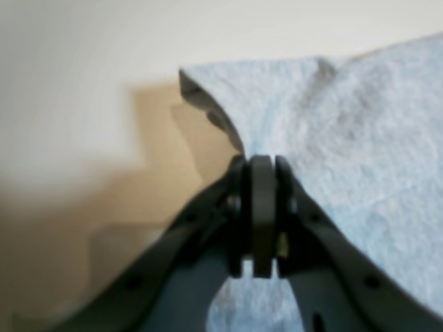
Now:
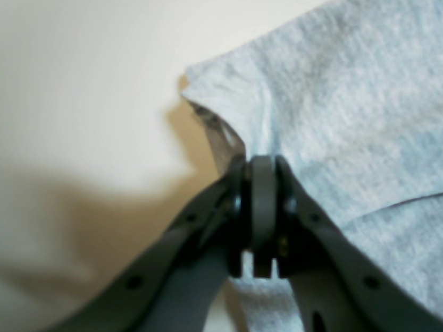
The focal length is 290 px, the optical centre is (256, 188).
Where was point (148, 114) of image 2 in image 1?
hidden
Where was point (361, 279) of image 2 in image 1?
on the gripper
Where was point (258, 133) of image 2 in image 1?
moved
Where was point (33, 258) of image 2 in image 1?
out of view
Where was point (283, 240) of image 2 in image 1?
on the gripper
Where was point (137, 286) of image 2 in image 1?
on the gripper
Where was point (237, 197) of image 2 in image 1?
on the gripper
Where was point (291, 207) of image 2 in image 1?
on the gripper
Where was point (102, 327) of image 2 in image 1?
on the gripper
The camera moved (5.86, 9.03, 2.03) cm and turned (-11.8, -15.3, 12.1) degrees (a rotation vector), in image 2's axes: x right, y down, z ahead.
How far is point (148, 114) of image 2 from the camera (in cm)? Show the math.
In image 1: hidden, so can't triangulate
Depth by eye ≈ 17.2 cm
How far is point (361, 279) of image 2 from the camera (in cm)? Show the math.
In image 1: it moves with the camera, so can't triangulate
Depth by eye ≈ 6.5 cm
